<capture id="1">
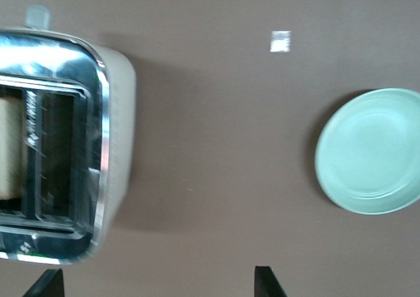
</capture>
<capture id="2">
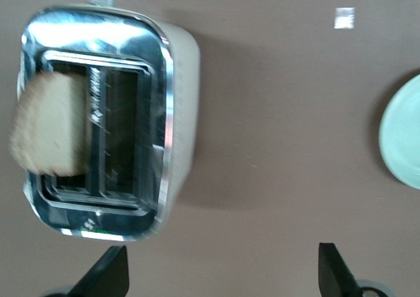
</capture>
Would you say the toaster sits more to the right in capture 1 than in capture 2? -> no
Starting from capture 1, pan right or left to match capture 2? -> left
